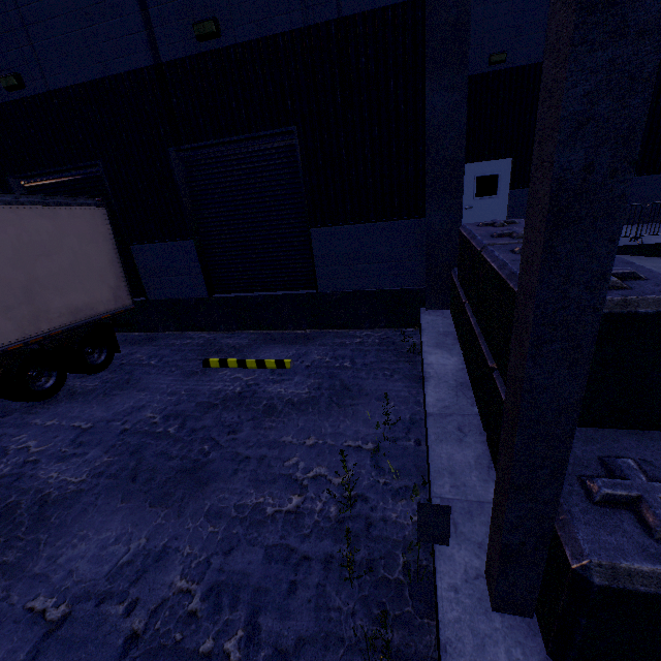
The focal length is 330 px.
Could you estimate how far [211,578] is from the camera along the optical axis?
10.2 feet

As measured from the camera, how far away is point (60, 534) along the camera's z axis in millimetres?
3744

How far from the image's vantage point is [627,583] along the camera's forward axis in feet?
5.14

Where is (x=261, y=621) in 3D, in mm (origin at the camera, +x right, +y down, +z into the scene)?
(-569, 2409, 2738)

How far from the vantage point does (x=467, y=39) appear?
5.43m

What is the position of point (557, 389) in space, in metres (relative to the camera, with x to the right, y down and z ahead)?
(1.04, 0.27, 1.52)

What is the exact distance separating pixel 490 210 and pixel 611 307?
1145 centimetres

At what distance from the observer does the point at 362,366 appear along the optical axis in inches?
275

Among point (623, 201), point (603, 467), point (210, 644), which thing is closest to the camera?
point (623, 201)

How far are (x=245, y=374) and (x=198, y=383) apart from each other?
0.97 metres

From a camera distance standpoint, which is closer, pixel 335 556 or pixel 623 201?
pixel 623 201

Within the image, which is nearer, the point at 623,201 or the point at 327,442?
the point at 623,201

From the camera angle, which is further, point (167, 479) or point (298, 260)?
point (298, 260)

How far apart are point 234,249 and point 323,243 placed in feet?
7.78

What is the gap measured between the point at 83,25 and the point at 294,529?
33.2ft

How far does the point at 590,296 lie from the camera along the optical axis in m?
1.33

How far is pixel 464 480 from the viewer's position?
10.7 ft

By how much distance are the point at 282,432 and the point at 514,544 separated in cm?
366

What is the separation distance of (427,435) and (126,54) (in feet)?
30.3

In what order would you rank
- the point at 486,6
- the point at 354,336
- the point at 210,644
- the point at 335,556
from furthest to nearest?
the point at 486,6
the point at 354,336
the point at 335,556
the point at 210,644

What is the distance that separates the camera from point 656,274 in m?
2.31

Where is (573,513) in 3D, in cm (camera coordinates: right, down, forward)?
(136, 102, 184)

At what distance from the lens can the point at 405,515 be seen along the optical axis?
3.53m
